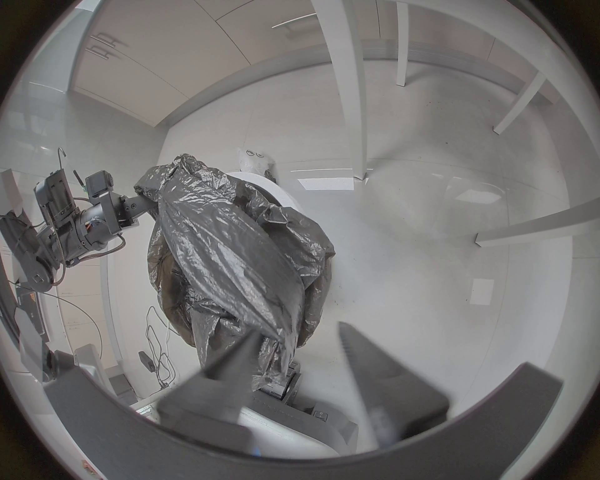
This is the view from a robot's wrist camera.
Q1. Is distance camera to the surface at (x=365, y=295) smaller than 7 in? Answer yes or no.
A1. No.

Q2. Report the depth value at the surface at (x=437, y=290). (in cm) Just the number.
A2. 29.0

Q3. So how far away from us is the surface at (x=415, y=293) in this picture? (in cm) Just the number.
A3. 30.7

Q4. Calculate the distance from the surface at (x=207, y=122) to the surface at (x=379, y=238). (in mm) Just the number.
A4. 881

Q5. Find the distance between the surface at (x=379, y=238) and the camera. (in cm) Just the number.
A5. 34.2

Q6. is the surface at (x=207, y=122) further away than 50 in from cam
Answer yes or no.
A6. No.

